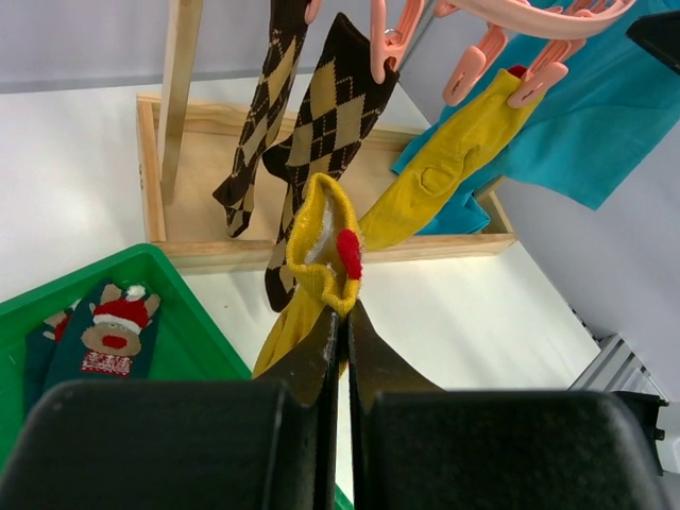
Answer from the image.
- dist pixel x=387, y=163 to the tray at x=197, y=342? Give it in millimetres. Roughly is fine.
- 455 mm
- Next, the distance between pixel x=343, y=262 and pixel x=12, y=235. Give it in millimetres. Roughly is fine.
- 447 mm
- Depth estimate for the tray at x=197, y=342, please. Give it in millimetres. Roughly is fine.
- 431 mm
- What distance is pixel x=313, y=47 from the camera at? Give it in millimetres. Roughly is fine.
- 765 mm
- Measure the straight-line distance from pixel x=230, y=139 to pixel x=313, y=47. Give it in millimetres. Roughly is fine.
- 290 mm
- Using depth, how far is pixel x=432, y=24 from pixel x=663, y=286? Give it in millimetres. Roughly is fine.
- 662 mm
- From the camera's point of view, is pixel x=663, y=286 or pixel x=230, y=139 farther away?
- Pixel x=663, y=286
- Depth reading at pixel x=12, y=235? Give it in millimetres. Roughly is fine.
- 425 mm
